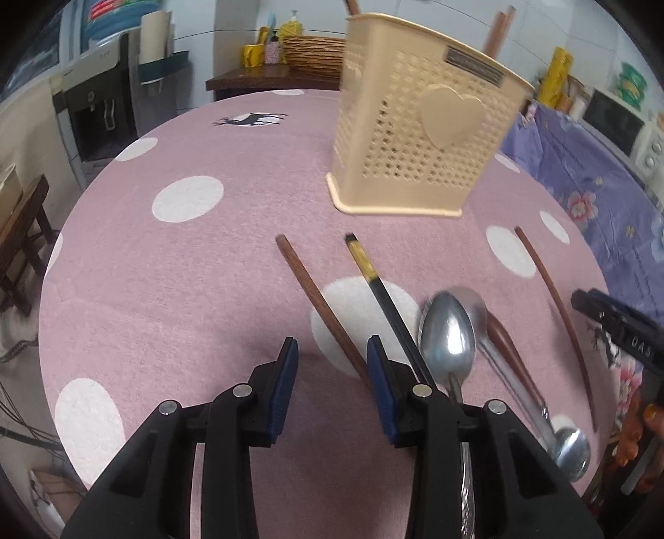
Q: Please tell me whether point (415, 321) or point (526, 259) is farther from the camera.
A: Point (526, 259)
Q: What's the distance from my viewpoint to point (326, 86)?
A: Approximately 586 mm
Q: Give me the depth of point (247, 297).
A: Approximately 147 mm
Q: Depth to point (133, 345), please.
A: Approximately 114 mm
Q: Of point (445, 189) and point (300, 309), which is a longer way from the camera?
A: Point (445, 189)
